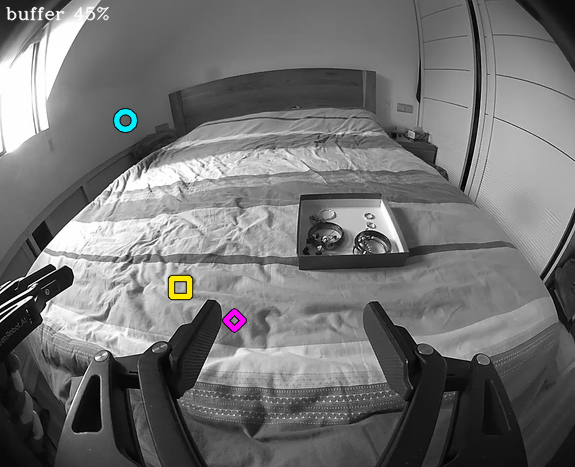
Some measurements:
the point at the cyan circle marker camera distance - 54.9 inches
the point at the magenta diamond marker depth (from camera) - 12.5 inches
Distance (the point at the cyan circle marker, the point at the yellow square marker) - 83.6 inches
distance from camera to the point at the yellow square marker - 14.4 inches
